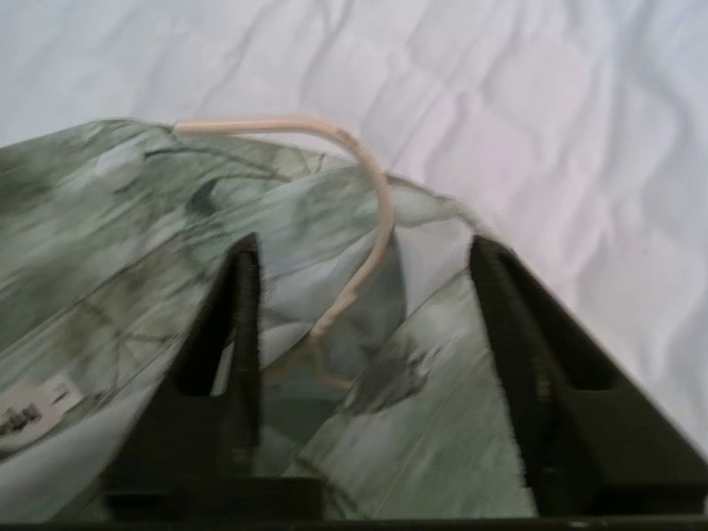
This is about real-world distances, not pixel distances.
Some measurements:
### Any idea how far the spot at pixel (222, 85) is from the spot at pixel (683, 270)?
Roughly 34.7 cm.

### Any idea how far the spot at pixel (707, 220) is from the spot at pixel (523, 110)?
Roughly 11.9 cm.

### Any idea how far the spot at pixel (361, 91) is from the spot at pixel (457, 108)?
Roughly 7.2 cm.

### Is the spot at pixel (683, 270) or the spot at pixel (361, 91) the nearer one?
The spot at pixel (683, 270).

